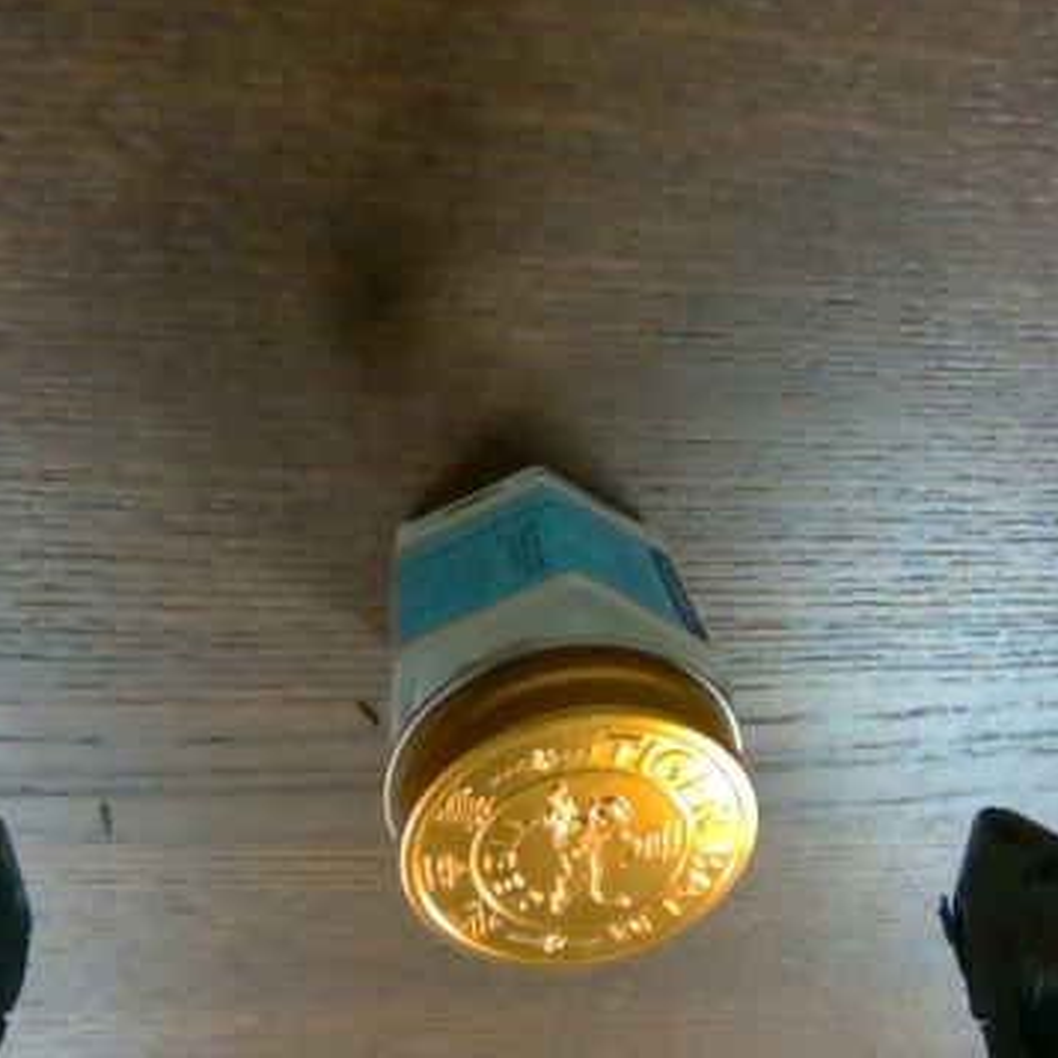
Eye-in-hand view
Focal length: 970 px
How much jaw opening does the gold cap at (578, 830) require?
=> roughly 0.038 meters
